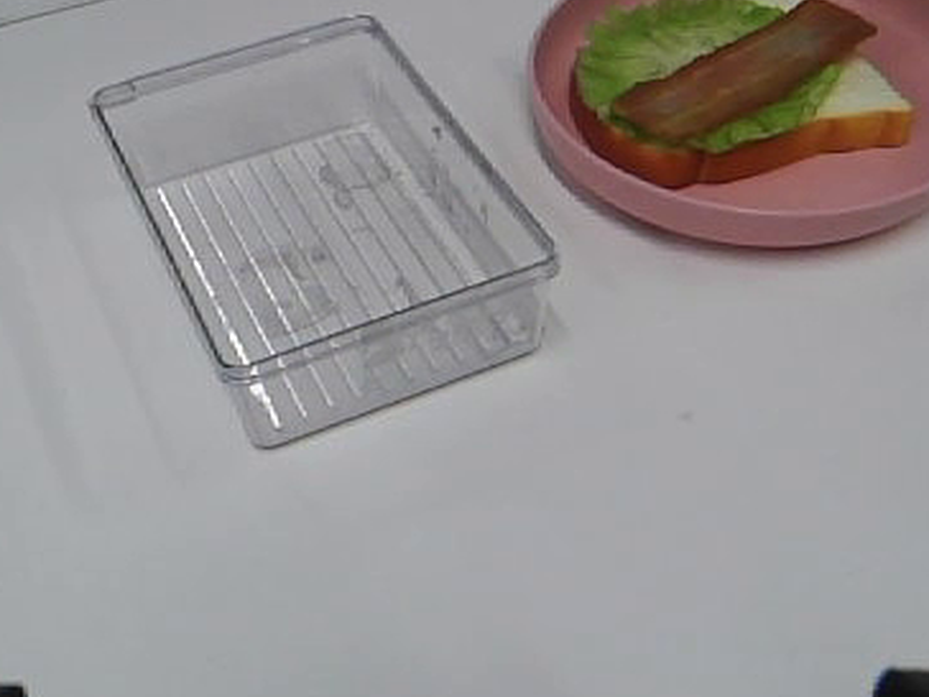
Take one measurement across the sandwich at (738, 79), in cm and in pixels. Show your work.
True span ≈ 13.4 cm
Edges: (572, 115), (859, 54)
Span in pixels = √((859 − 572)² + (115 − 54)²) = 293 px
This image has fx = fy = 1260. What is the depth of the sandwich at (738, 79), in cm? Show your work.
Distance = focal length × true span ÷ span in pixels = 1260 × 13.4 ÷ 293 = 57.6 cm
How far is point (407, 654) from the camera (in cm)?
41.1
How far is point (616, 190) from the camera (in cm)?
53.2
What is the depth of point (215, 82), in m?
0.56
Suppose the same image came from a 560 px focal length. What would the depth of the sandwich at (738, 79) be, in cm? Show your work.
Distance = focal length × true span ÷ span in pixels = 560 × 13.4 ÷ 293 = 25.6 cm
